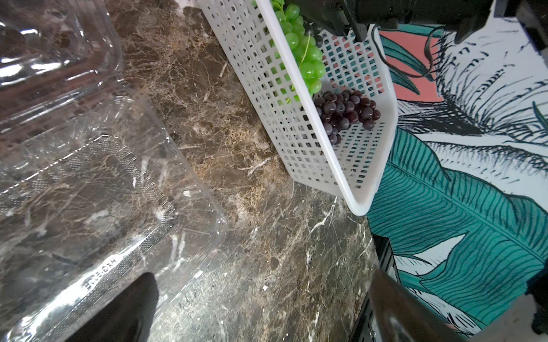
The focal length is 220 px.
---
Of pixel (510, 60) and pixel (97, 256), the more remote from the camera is pixel (510, 60).
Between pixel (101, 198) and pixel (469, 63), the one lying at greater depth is pixel (469, 63).
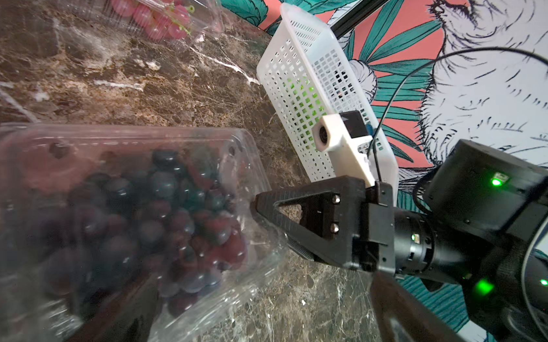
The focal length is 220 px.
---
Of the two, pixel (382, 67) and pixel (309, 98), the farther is pixel (382, 67).
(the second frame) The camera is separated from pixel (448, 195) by 7 inches.
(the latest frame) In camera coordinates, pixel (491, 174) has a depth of 6 inches.
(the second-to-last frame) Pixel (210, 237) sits 9 inches from the camera.
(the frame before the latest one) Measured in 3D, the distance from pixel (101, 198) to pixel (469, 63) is 21 inches.
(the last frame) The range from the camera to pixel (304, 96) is 13 inches.
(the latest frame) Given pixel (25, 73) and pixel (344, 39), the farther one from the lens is pixel (344, 39).
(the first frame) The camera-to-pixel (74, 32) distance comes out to 6 inches.
